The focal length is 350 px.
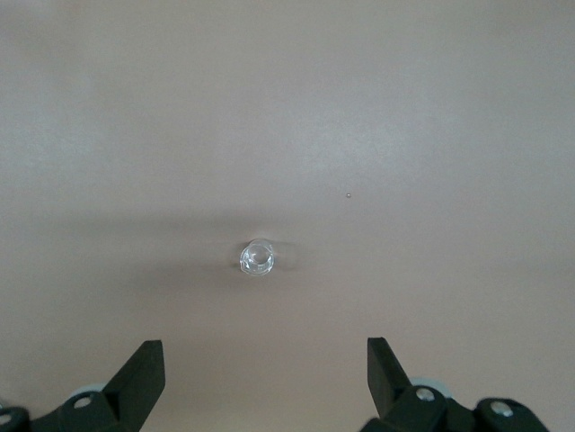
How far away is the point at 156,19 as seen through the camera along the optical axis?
0.54 meters

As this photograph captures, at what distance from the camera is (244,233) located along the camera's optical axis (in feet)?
1.92

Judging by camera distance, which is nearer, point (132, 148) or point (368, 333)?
point (132, 148)

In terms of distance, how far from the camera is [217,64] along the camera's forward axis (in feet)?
1.81

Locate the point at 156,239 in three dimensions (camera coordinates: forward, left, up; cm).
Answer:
(58.5, 22.4, -3.8)

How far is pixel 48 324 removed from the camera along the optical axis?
0.60 m

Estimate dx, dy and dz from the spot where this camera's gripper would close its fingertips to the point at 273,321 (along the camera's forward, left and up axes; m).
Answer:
(0.439, 0.017, -0.121)

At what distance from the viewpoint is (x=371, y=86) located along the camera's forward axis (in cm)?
55.6

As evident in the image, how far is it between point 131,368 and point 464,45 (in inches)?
24.94

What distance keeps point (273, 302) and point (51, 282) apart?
0.38 metres

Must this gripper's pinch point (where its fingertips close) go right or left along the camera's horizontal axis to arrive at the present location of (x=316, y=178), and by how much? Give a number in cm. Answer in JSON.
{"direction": "right", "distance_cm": 5.5}

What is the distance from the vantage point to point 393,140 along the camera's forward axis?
1.860 feet

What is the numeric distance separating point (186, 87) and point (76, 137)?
199mm

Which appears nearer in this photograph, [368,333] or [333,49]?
[333,49]

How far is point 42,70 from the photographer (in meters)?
0.55

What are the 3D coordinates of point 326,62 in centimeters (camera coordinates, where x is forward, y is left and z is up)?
(55.2, -5.9, 24.6)

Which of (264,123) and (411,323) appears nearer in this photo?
(264,123)

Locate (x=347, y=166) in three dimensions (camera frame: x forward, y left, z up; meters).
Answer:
(0.572, -0.094, 0.083)

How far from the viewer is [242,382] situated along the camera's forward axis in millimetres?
616

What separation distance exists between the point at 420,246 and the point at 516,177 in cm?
19.4

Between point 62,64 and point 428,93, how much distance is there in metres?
0.59

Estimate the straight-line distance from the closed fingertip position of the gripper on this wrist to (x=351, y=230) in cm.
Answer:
43.8

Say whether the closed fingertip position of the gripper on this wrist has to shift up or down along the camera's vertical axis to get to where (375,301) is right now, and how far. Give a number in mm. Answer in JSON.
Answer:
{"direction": "down", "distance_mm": 86}

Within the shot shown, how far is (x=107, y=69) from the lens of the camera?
55.2 cm

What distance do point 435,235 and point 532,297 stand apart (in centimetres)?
20.8
